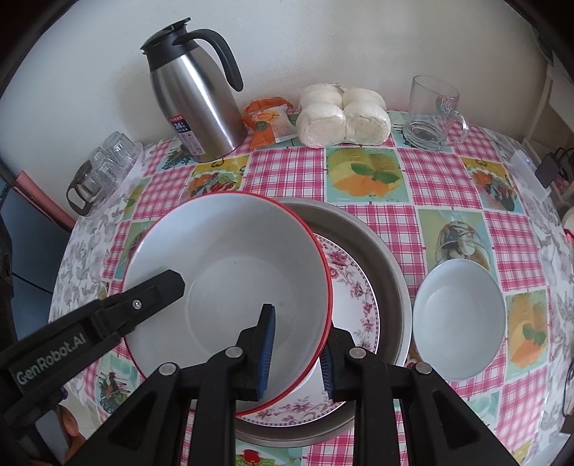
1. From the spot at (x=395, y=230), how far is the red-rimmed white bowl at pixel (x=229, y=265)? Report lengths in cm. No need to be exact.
Roughly 20 cm.
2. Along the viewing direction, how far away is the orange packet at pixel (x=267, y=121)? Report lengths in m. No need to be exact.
0.32 m from the camera.
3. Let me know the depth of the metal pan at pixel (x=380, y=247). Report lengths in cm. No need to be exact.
I'd say 18 cm.
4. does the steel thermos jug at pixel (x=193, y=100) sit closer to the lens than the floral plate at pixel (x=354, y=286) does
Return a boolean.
False
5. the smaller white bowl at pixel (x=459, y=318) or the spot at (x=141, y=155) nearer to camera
I'd say the smaller white bowl at pixel (x=459, y=318).
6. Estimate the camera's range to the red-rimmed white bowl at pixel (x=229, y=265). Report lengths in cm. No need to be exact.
15 cm from the camera.
